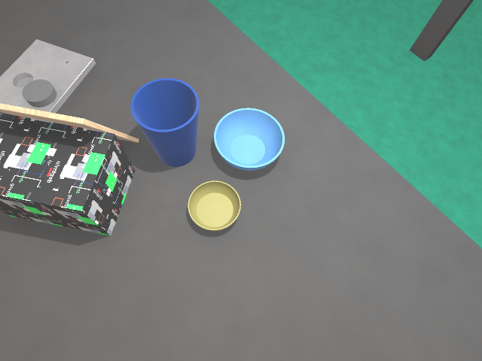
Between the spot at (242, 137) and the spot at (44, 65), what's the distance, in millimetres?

About 338 mm

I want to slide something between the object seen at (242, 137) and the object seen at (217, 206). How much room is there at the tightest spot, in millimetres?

About 25 mm

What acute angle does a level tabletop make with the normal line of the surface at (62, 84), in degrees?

About 90 degrees

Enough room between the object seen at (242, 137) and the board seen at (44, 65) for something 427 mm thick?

No

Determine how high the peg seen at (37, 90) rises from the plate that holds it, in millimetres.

About 13 mm

